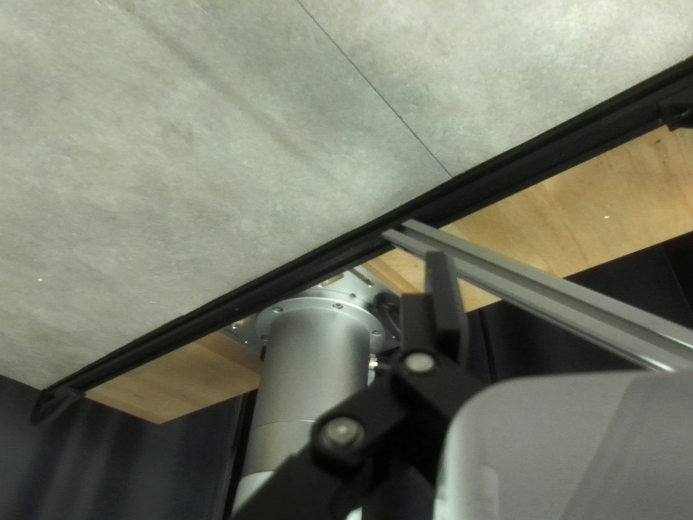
**Is pixel (227,195) less than 20 cm out from the lens?**
No.

**Need the farther of pixel (550,85) and pixel (636,436) from the camera.**
Pixel (550,85).

**Could you estimate how far pixel (209,425) is from the camera?**
84.0 cm.

**What depth does the camera see pixel (477,174) at?**
33.9 cm.

**Could you figure out which of pixel (36,182) and pixel (470,106) is farther away?**
Pixel (36,182).

